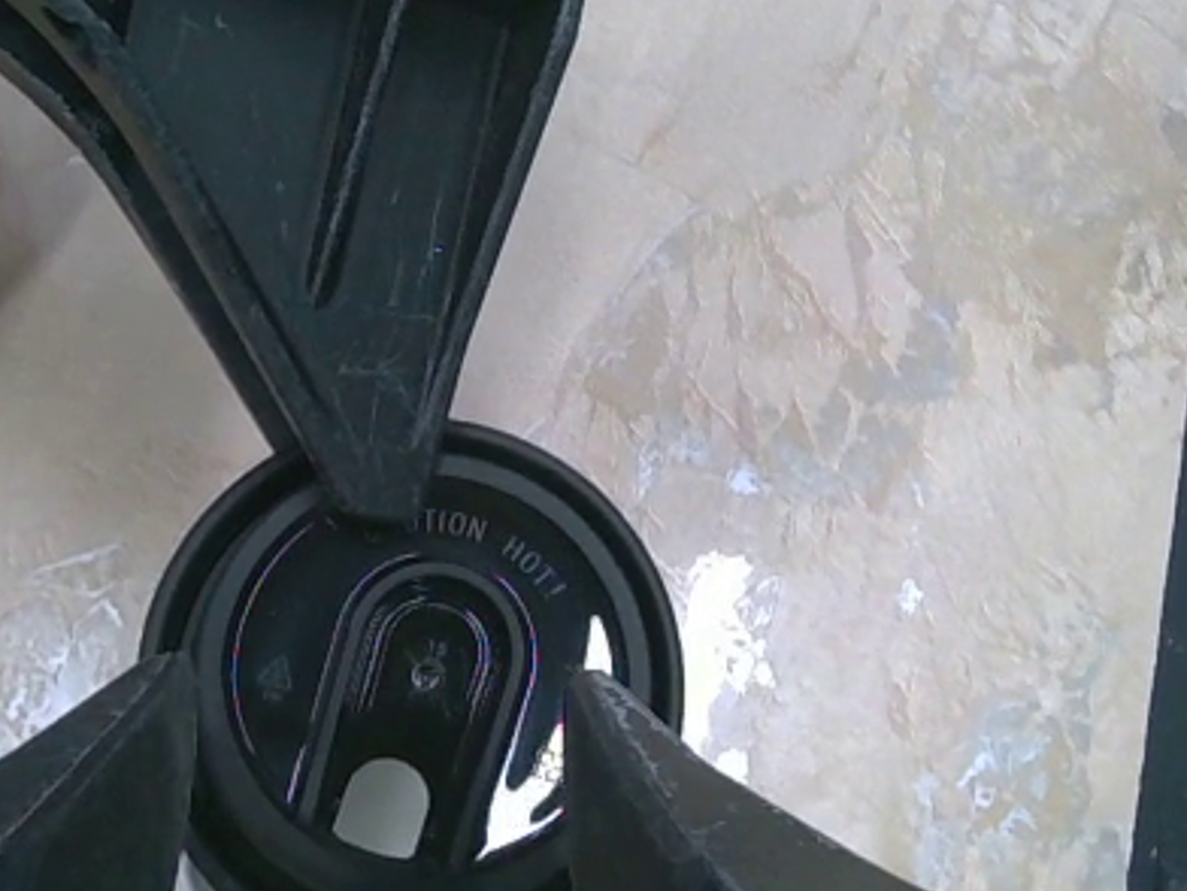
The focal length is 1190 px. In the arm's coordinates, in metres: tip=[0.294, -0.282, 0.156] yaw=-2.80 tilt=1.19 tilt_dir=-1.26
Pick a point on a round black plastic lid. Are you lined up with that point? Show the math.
Round black plastic lid: pixel (383, 668)
Going straight down, the gripper lands at: (368, 741)
Error right in the image ≈ 0.002 m
Error up in the image ≈ 0.011 m
Image right, in the arm's axes = (cos(yaw), sin(yaw)) = (cos(-2.80), sin(-2.80)) = (-0.942, -0.335)
Image up, in the arm's axes = (-sin(yaw), cos(yaw)) = (0.335, -0.942)
Move = error right × image right + error up × image up = 0.002 × (-0.942, -0.335) + 0.011 × (0.335, -0.942) = (0.002, -0.011) m
Target = tip + move = (0.294, -0.282) + (0.002, -0.011) = (0.296, -0.293) m
Distance to move = √(0.002² + (-0.011)²) = 0.011 m
Lined up (within 0.02 m)? 0.011 < 0.02, so yes
